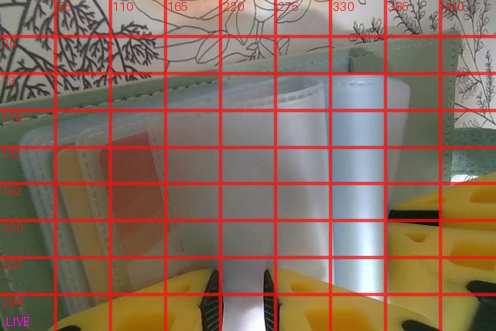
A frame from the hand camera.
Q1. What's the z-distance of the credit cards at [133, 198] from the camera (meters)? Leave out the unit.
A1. 0.077

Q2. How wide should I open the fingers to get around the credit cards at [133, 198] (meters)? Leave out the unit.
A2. 0.011

